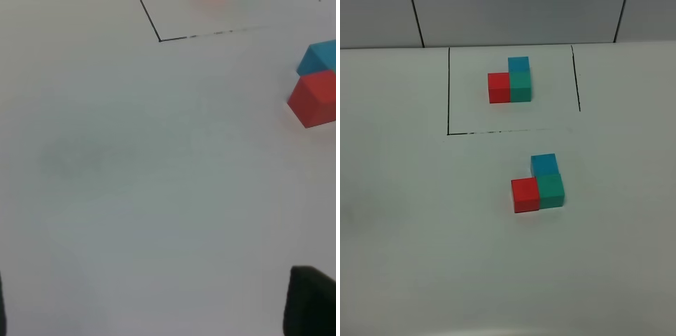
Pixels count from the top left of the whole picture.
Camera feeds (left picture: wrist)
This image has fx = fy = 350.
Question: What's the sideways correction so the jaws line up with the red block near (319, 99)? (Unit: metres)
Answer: right by 0.201m

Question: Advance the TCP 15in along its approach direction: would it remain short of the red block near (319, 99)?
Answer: no

